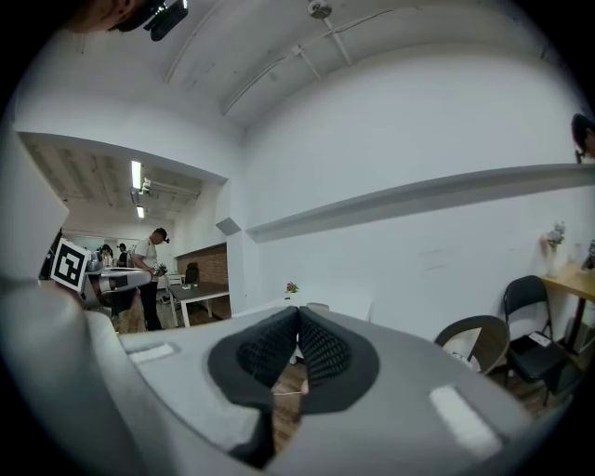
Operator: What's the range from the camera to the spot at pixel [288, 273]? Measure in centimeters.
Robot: About 135.9 centimeters from the camera.
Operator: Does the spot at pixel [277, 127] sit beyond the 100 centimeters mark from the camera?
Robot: Yes.
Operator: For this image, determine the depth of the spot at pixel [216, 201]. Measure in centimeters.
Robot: Looks like 232.7 centimeters.
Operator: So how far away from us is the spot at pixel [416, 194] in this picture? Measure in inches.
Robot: 30.8 inches or so.
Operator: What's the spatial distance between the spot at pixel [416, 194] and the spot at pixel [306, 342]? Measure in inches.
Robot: Just about 44.3 inches.
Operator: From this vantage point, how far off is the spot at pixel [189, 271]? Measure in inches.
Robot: Looks like 119.8 inches.
